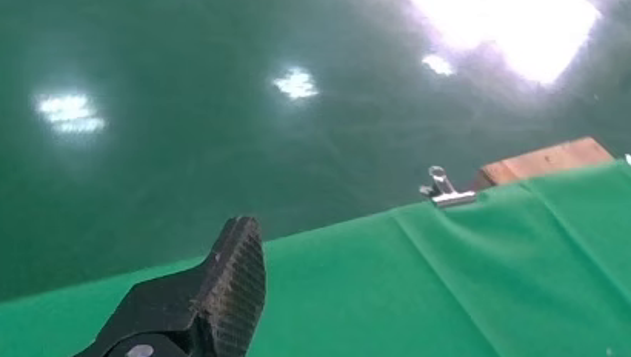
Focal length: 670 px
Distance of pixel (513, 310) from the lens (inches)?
29.4
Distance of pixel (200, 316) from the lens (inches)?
4.8
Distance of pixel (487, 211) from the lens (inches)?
33.8
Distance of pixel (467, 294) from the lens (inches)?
29.3
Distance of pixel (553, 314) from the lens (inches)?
30.1
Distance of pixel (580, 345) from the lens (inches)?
29.3
